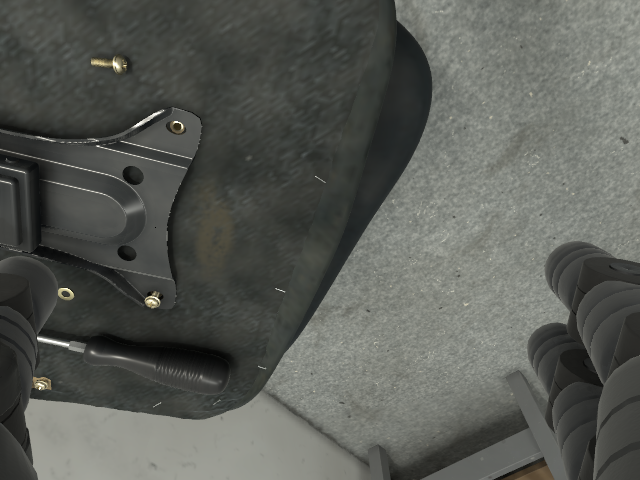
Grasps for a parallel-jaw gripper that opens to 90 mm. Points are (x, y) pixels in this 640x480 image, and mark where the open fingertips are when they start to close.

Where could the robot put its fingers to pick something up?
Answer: [[101, 35], [133, 85]]

